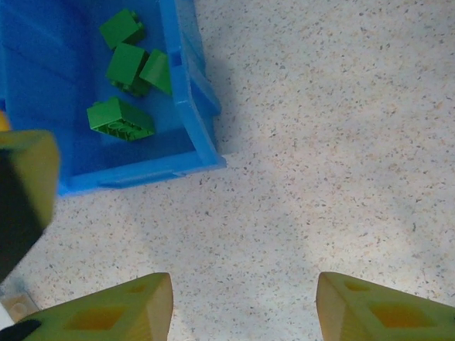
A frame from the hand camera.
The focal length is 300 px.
Horizontally, the green brick at <128, 59> is offset from the gripper to the left.
With the gripper as reference, the green lego at <113, 117> sits to the left.
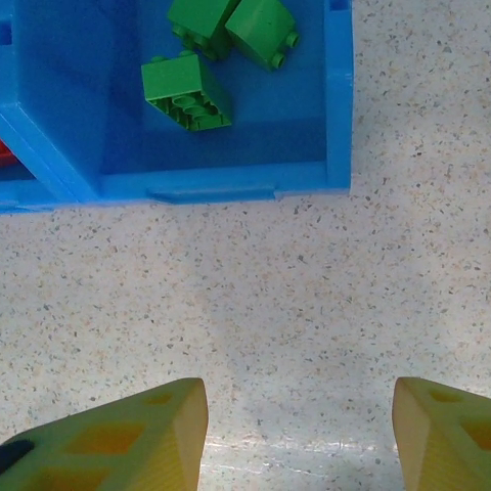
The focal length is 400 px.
Horizontally, the green lego at <181, 87> is offset from the gripper to the left.
With the gripper as reference, the green brick at <196, 19> sits to the left.
